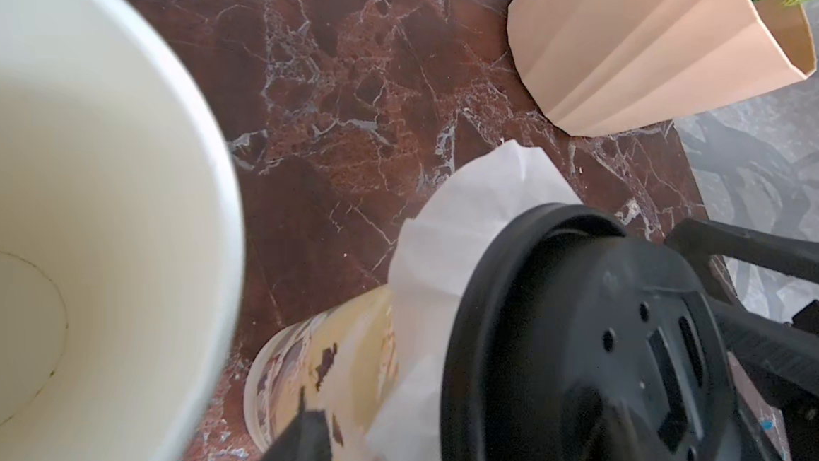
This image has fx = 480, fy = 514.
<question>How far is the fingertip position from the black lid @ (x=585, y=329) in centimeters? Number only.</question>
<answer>3.2</answer>
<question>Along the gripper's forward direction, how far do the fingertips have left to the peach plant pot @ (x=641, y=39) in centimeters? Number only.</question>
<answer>26.8</answer>
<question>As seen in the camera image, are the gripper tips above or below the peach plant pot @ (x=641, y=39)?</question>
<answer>below</answer>
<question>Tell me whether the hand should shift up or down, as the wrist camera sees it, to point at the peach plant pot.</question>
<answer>up</answer>
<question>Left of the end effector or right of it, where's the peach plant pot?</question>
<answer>right</answer>
